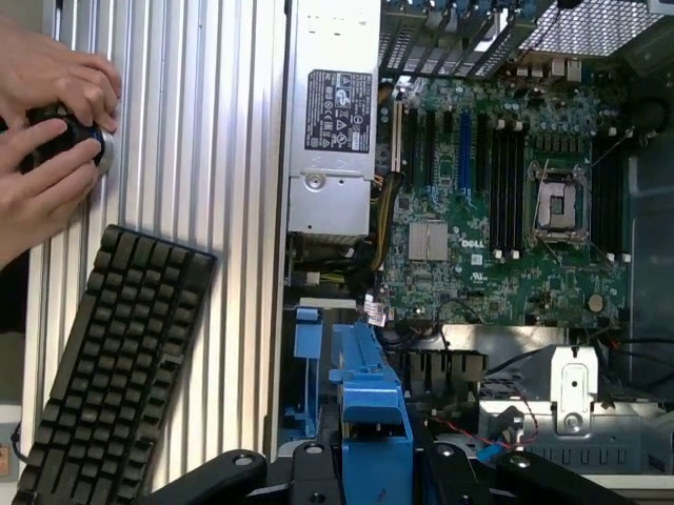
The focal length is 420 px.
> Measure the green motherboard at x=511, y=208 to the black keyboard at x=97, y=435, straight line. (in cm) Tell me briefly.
Straight line: 52.4 centimeters.
